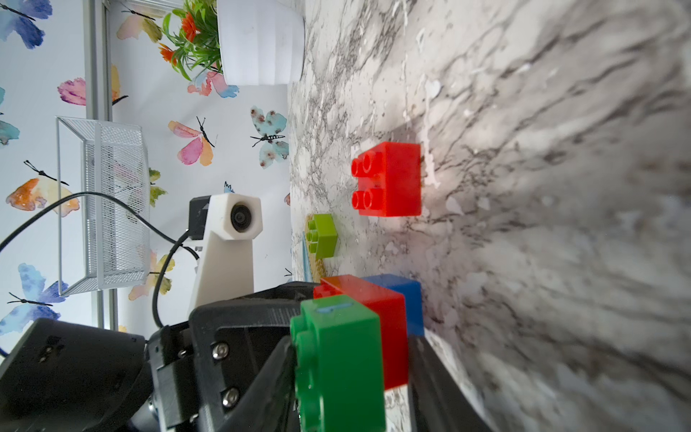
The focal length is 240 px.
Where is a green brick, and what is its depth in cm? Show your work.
Position in the image: (322, 236)
Edge pixels: (318, 214), (324, 257)
Size in pixels = √((324 − 318)² + (257 − 214)²) = 43 px
Physical size ≈ 4.2 cm
Depth = focal length × physical size / size in pixels = 240 × 4.2 / 43 = 23.4 cm
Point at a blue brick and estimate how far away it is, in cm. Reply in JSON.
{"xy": [414, 314], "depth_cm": 11.3}
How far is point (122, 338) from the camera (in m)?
0.169
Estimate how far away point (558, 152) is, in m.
0.061
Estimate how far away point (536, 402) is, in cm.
6.8
